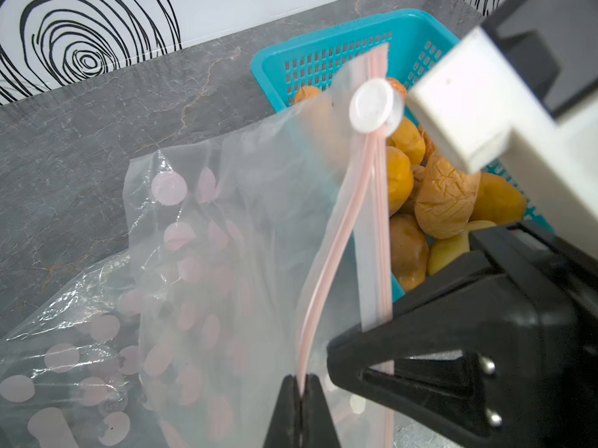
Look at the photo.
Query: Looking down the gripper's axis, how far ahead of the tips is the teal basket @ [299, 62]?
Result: 34.5 centimetres
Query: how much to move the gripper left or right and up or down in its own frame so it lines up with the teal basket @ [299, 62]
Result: right: 0.2 centimetres and up: 11.0 centimetres
